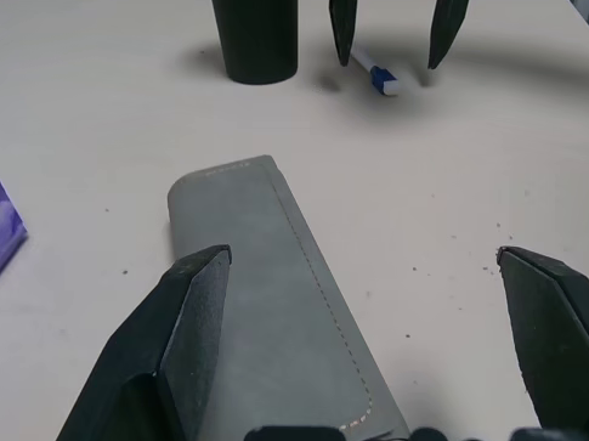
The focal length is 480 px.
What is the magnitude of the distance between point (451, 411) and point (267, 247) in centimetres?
9.1

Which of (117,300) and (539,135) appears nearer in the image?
(117,300)

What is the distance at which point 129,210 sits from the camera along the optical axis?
267mm

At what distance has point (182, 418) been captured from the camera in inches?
3.36

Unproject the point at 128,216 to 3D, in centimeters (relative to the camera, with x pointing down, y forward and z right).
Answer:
(-0.2, 26.2, -8.9)

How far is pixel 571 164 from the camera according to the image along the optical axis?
27.4cm

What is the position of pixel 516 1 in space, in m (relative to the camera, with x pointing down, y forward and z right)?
(-0.263, 0.555, 0.267)

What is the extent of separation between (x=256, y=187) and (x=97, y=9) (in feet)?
1.670

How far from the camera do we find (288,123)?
0.339 m

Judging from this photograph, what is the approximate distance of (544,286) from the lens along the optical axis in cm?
9.4

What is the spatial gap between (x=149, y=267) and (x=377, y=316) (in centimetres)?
10.8

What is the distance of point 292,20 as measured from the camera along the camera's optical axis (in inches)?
14.98

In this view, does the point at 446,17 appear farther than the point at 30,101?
No

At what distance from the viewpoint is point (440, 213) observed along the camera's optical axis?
0.247m

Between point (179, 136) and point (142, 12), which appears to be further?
point (142, 12)

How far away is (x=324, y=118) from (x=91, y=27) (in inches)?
13.85

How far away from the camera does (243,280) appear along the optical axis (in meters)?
0.177

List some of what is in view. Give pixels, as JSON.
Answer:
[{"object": "grey glasses case", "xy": [268, 280]}]
